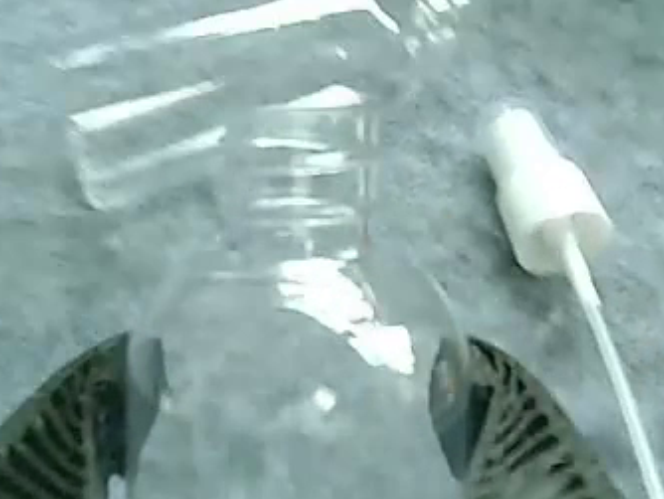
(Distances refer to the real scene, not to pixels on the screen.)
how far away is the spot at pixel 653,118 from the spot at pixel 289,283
17 cm.

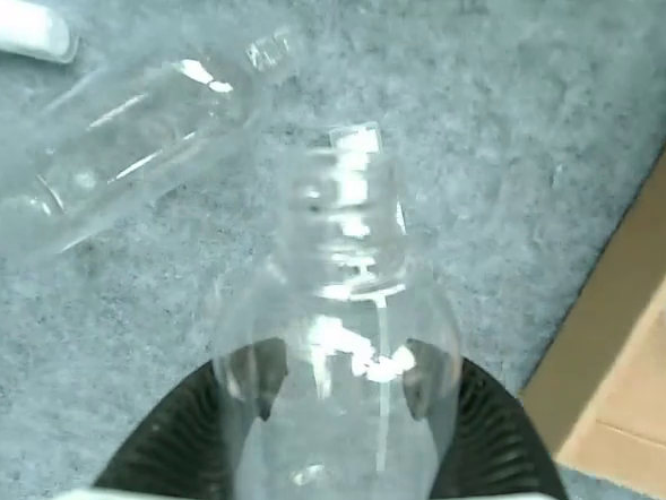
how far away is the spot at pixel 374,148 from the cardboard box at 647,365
14 cm.

